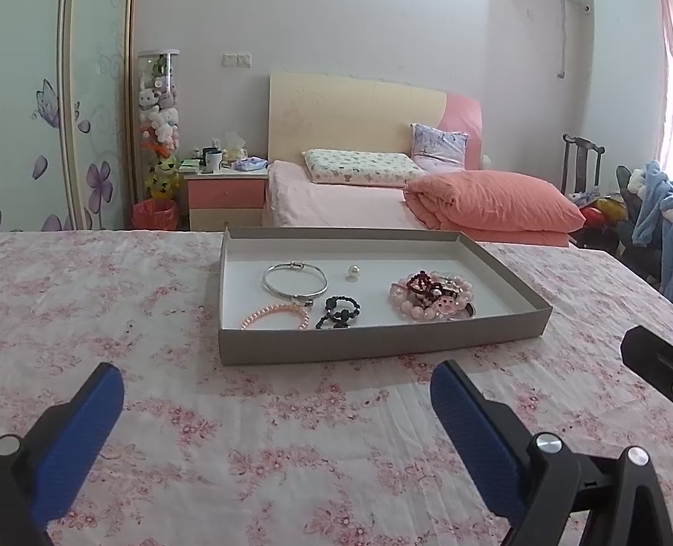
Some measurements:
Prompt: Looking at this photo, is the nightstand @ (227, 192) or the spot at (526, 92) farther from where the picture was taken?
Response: The spot at (526, 92), it's more distant.

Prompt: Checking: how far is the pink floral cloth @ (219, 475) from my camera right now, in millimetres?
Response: I'd estimate 187 millimetres.

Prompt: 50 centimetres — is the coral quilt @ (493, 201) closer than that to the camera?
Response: no

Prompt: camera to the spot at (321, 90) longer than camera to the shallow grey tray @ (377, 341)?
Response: yes

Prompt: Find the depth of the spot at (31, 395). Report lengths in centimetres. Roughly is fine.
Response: The camera is 20 centimetres from the spot at (31, 395).

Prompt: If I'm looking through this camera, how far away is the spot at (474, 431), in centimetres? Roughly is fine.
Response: That's 8 centimetres.

